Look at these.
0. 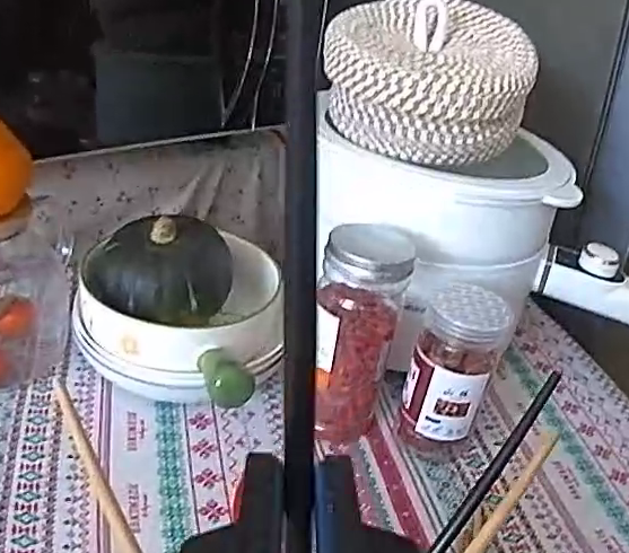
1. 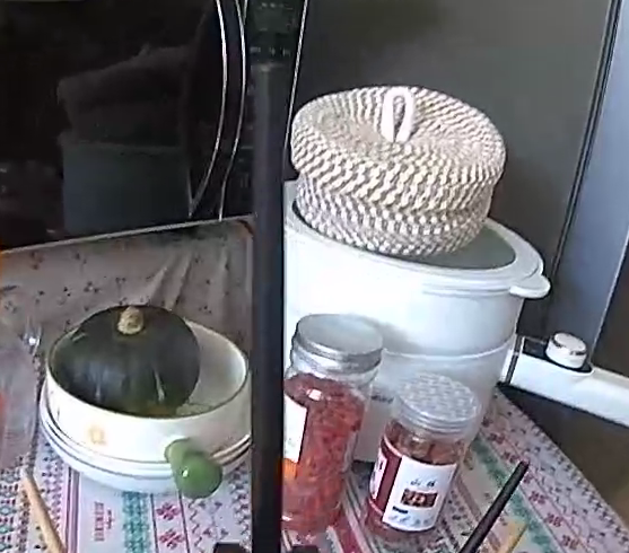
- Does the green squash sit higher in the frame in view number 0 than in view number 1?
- Yes
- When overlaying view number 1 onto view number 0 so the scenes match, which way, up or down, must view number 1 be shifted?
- Up
